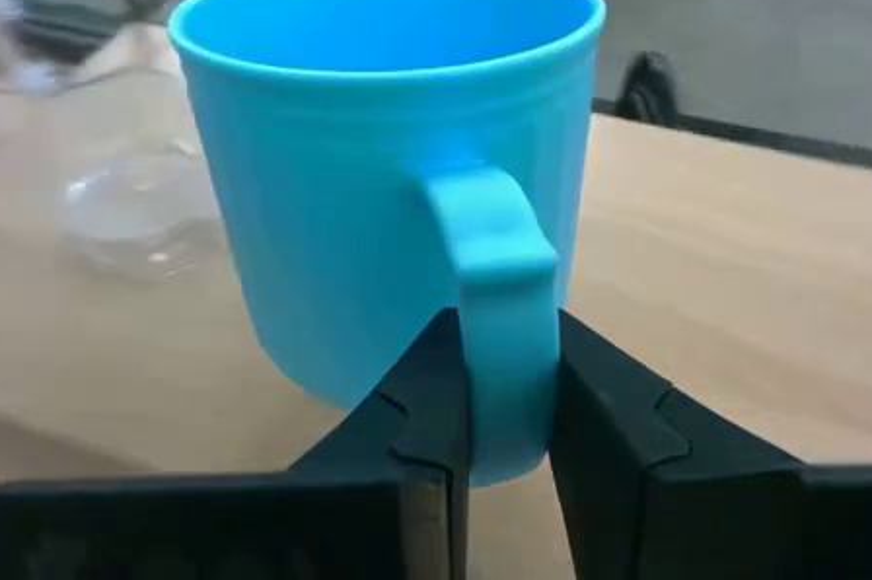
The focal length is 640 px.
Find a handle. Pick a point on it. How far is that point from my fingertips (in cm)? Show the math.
Where the fingertips would meet: at (515, 337), depth ≈ 10.9 cm
Handle: at (501, 250), depth ≈ 8.0 cm
Forward = object depth − fingertip depth = 8.0 − 10.9 = -2.9 cm
Right of the fingertips ≈ -0.5 cm
Down from the fingertips ≈ -1.6 cm
Distance = √(forward² + right² + down²) = √((-2.9)² + (-0.5)² + (-1.6)²) = 3.3 cm
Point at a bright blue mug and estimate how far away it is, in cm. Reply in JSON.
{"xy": [357, 158], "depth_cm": 9.6}
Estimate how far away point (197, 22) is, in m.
0.12
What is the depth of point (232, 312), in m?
0.22
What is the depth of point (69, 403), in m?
0.20
